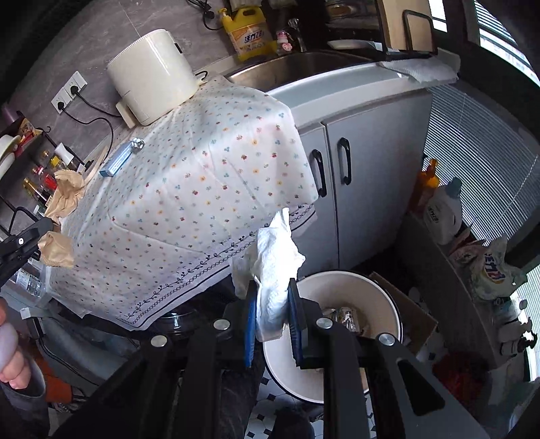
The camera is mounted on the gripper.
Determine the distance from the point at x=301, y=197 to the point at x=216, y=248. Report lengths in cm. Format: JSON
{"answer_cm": 19.8}
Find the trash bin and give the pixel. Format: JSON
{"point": [381, 309]}
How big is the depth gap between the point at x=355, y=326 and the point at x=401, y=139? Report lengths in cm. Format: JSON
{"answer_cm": 6.9}
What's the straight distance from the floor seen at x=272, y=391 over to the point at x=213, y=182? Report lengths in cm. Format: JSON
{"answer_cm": 101.2}
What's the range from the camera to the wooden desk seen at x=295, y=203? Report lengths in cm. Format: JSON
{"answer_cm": null}
